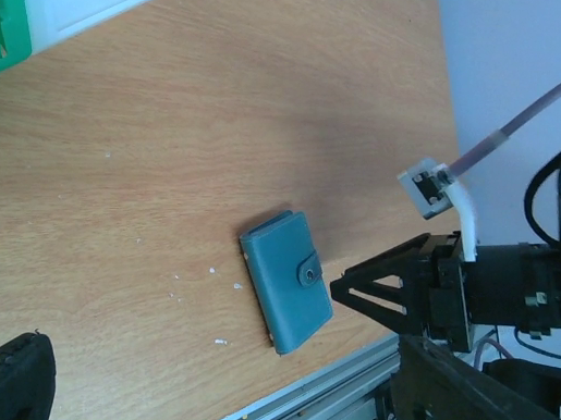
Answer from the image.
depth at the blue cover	36.3 cm
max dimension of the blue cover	10.9 cm
